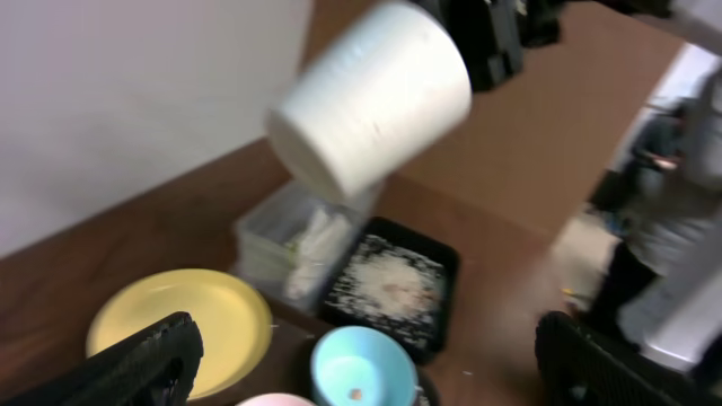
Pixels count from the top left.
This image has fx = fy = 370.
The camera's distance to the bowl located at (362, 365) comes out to 46.8 cm.
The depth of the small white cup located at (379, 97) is 16.5 cm.
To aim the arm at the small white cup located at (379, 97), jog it 0.8 cm to the right and 4.2 cm up.
